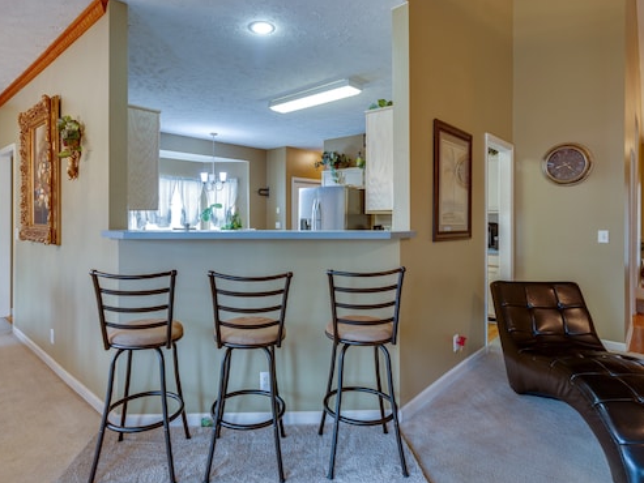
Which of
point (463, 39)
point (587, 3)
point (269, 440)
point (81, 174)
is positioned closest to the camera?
point (269, 440)

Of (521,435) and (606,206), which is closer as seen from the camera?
(521,435)

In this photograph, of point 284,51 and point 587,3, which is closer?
point 284,51

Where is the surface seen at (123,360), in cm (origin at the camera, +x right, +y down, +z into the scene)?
(-120, 72, 239)

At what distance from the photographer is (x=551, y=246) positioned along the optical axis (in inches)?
166

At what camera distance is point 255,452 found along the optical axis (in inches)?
85.1

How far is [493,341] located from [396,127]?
2648mm

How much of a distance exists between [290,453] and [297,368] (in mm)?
469

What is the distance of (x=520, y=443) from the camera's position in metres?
2.39

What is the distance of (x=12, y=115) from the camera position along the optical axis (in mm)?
4111

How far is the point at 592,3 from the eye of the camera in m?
3.91

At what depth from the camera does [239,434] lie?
2.34m

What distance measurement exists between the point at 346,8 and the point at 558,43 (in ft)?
8.58

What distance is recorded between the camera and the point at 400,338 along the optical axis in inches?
101

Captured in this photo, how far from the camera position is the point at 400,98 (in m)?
2.63

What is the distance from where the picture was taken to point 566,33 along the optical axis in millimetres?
4042

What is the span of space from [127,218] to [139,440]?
132 cm

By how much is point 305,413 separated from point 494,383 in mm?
1599

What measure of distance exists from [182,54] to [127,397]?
2658 millimetres

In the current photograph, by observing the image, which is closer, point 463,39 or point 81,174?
point 81,174

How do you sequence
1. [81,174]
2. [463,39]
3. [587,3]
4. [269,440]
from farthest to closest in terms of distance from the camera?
[587,3] → [463,39] → [81,174] → [269,440]

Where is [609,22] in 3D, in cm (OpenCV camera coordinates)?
(261, -200, 383)

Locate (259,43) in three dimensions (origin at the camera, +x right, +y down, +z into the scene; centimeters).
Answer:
(-50, -157, 315)
